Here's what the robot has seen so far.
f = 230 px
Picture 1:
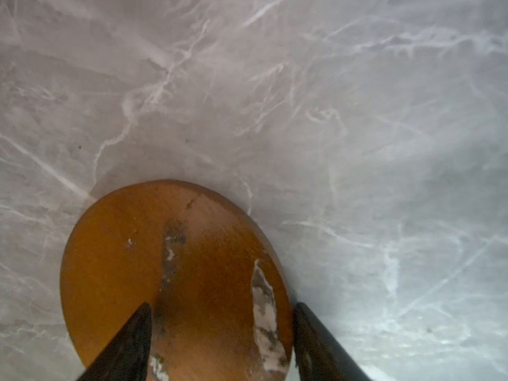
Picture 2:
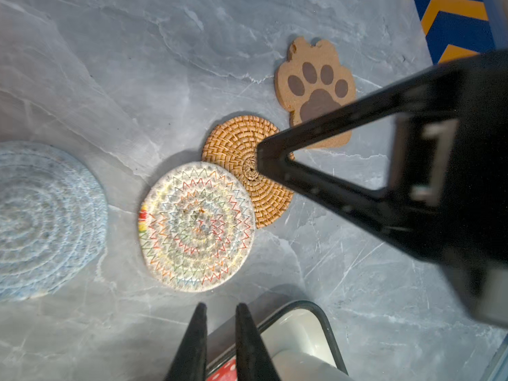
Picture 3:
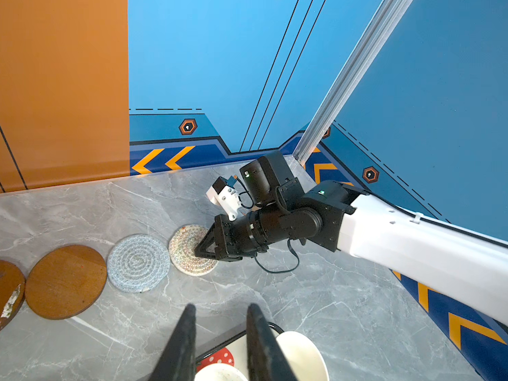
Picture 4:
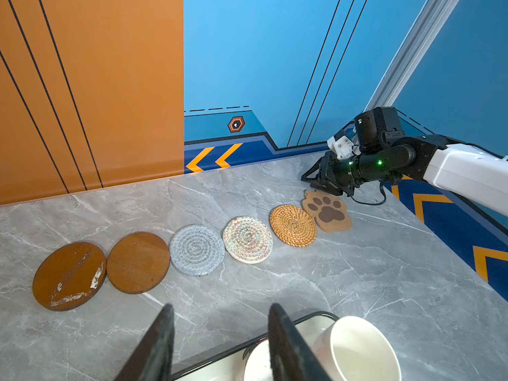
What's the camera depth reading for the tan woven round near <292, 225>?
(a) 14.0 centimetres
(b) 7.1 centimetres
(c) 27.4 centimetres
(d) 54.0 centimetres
d
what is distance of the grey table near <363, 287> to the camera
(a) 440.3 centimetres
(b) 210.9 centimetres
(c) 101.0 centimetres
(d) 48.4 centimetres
d
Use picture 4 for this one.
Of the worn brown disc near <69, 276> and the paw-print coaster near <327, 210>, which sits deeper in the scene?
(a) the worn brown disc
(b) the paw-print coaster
b
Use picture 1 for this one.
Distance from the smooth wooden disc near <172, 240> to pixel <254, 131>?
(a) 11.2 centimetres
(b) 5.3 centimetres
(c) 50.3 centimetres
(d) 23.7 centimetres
b
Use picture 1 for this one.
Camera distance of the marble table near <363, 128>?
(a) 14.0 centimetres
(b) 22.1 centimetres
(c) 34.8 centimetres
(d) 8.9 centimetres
d
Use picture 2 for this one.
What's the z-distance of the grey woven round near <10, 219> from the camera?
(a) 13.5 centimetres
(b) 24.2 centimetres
a
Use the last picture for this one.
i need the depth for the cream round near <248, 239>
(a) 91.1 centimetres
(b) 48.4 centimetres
b
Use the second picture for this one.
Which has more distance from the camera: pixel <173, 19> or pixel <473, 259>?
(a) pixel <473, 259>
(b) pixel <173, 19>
b
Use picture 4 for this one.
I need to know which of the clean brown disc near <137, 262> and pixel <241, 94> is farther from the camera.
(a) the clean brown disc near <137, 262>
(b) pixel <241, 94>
b
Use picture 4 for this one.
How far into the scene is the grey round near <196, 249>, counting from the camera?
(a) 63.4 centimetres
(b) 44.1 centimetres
b
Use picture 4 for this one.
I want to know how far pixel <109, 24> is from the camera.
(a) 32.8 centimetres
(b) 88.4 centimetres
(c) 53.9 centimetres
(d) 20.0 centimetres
a
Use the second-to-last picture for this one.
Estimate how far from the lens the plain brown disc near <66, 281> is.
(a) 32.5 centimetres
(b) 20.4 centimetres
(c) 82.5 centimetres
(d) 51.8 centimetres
a
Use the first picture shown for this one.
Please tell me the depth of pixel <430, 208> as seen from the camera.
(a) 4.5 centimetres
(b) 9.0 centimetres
b
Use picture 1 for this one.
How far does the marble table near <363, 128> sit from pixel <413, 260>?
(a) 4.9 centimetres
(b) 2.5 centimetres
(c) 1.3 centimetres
a
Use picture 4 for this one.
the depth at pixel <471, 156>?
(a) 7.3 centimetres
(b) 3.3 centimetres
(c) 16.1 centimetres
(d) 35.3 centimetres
d
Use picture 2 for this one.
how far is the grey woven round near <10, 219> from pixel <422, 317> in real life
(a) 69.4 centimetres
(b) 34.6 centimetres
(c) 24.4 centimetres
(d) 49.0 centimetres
d
